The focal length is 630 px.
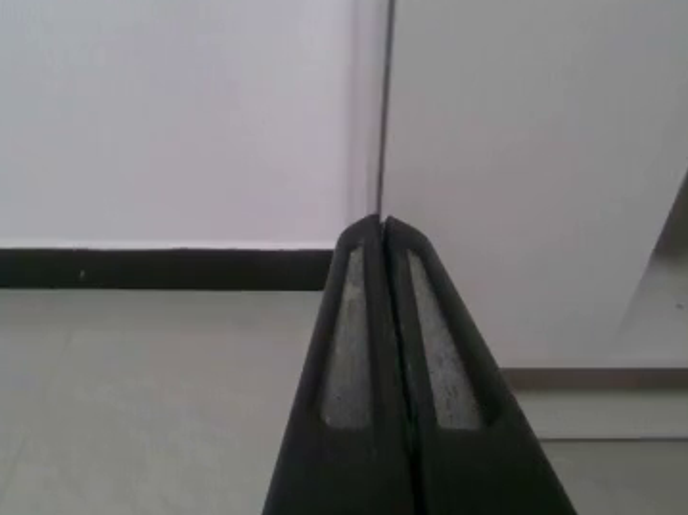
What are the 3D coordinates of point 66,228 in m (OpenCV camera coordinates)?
(-0.320, -0.033, 0.712)

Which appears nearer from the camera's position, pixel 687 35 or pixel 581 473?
pixel 687 35

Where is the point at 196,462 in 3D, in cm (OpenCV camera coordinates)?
(-14.3, 19.8, 59.9)

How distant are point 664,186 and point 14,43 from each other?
576mm

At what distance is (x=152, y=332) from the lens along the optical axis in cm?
71.1

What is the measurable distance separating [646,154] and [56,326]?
625mm

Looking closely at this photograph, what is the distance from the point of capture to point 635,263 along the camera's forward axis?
47.8cm

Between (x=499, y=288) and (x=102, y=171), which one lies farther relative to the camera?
(x=102, y=171)

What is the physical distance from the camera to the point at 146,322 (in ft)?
2.36

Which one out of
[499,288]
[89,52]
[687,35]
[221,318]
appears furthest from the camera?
[221,318]

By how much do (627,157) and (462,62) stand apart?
0.14 m

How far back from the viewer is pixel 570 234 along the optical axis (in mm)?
457

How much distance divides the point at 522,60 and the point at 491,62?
0.060 feet

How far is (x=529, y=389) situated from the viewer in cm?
64.1

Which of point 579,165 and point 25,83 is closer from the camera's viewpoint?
point 579,165

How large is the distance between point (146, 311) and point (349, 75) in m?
0.36

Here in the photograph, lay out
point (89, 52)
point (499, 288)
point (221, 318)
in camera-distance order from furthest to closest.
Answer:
point (221, 318), point (89, 52), point (499, 288)

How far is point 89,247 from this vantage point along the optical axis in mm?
723

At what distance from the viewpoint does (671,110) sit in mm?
399

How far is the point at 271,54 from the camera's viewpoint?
0.60 m

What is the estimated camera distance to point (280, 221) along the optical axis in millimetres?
714

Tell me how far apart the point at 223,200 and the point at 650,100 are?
446mm

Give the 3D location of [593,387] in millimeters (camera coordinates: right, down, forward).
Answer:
(254, 133, 644)
